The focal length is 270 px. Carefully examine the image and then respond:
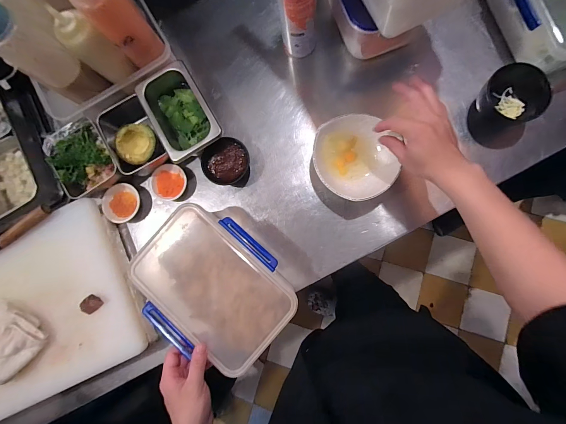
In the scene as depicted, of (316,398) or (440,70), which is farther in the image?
(440,70)

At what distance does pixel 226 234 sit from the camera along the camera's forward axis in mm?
440

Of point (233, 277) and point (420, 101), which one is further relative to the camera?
point (233, 277)

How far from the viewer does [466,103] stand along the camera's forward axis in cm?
47.7

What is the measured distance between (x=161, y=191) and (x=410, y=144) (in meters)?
0.46

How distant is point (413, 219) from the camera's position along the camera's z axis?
0.49 metres

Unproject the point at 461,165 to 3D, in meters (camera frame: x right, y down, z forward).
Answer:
(0.238, -0.062, 0.343)

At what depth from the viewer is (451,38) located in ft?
1.64

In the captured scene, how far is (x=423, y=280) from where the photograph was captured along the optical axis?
1299mm

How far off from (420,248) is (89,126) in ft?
4.41

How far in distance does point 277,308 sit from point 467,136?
46.9cm

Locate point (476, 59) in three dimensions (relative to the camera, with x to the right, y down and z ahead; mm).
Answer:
(371, -293, 487)

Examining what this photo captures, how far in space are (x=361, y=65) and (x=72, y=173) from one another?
60.1cm

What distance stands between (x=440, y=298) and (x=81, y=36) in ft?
5.05

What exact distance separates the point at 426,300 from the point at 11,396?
1.43 meters

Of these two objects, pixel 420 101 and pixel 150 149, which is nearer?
pixel 420 101

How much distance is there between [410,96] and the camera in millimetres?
369

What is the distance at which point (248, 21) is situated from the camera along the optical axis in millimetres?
555

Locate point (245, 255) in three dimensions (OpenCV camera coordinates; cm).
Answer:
(-5.8, 6.8, 43.0)

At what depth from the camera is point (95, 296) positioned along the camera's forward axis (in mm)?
494

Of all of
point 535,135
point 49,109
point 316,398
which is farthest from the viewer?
point 49,109

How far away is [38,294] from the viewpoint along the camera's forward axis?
19.79 inches

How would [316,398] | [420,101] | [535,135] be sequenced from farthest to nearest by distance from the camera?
[535,135] > [420,101] > [316,398]
